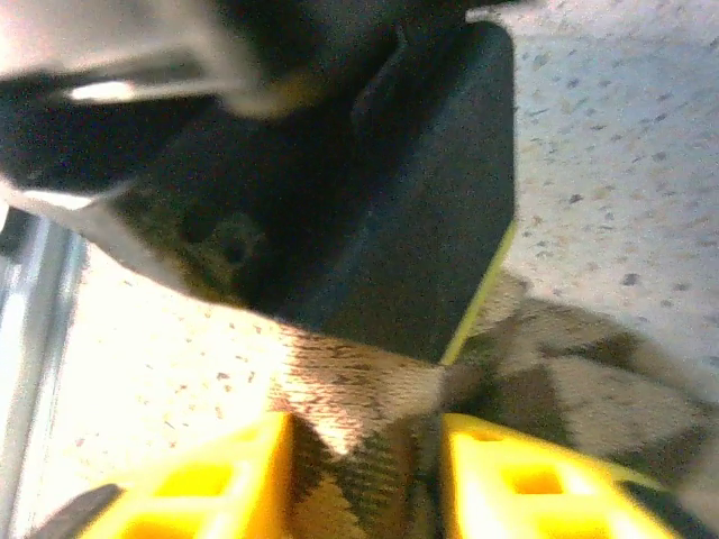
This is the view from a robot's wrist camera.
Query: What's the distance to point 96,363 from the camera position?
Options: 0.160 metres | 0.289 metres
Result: 0.160 metres
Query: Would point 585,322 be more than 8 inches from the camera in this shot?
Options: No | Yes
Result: No
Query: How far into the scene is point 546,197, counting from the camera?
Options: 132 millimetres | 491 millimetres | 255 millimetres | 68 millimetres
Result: 132 millimetres
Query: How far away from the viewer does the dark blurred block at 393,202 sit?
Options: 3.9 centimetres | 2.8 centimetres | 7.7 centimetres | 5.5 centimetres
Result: 5.5 centimetres
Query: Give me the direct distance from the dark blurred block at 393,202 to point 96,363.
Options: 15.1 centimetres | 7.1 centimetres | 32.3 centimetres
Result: 15.1 centimetres
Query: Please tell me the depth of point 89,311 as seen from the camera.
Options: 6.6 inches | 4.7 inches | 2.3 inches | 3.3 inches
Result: 6.6 inches
